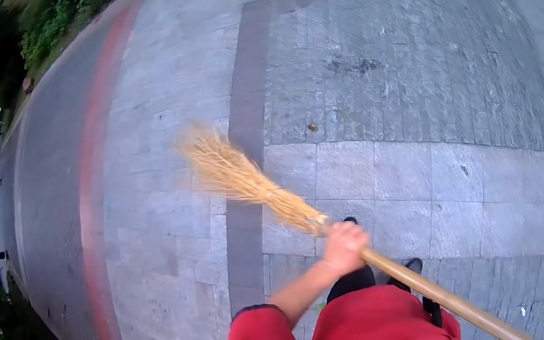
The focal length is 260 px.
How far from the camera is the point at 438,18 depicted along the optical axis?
3.851ft

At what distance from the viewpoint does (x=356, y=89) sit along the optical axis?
1.306 m

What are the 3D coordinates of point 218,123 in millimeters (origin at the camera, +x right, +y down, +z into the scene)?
(-344, -306, 1607)

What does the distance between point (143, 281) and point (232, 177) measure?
1613 millimetres

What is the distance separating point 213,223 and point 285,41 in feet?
4.123

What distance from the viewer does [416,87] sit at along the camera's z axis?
3.861ft

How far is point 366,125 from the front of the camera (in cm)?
125.8

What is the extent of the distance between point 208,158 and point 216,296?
1.071m

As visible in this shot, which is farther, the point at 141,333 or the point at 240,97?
the point at 141,333

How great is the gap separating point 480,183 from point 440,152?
0.281 meters

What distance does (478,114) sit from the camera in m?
1.024

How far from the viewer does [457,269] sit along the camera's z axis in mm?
959

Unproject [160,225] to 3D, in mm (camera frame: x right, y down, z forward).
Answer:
(-862, 392, 1778)

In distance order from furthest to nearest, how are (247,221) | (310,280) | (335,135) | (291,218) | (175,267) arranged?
1. (175,267)
2. (247,221)
3. (335,135)
4. (291,218)
5. (310,280)

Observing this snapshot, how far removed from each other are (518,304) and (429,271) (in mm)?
651

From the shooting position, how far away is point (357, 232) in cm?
47.9

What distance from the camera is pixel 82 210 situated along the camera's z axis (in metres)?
2.458

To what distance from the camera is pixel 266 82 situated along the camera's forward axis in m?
1.532

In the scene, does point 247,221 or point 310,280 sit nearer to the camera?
point 310,280

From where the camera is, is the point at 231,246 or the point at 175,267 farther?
the point at 175,267

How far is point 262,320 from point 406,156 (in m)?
1.139

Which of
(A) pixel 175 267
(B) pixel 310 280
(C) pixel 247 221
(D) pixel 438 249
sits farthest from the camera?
(A) pixel 175 267

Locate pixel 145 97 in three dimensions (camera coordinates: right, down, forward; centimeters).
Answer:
(-112.4, -66.7, 199.3)
